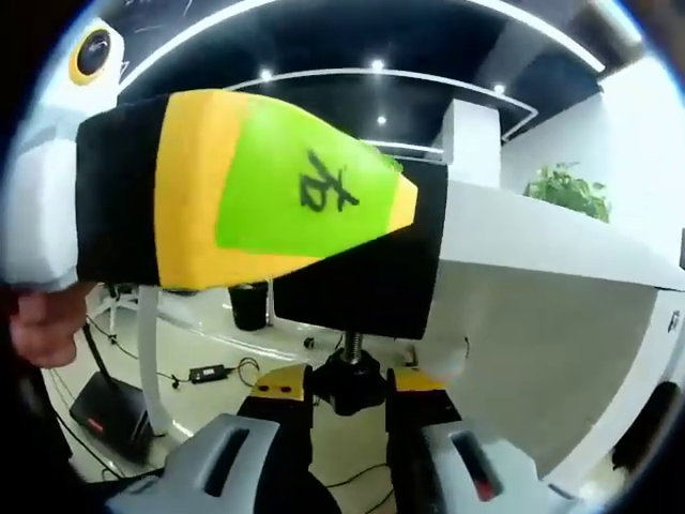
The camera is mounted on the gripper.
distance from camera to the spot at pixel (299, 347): 46.5 inches
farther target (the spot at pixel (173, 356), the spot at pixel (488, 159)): The spot at pixel (488, 159)
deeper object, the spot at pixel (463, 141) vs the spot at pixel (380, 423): The spot at pixel (463, 141)
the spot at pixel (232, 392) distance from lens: 29.0 inches
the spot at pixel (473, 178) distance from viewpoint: 103.6 inches
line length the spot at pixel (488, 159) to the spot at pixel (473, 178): 16.3 inches
